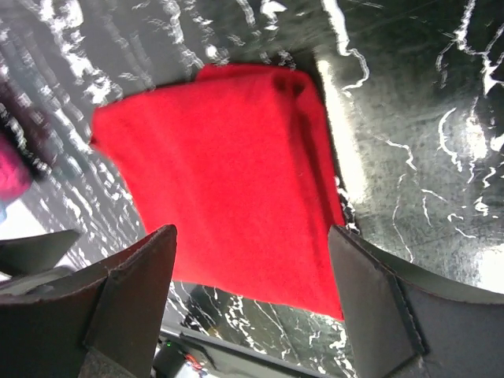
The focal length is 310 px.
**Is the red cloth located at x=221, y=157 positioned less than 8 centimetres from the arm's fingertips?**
No

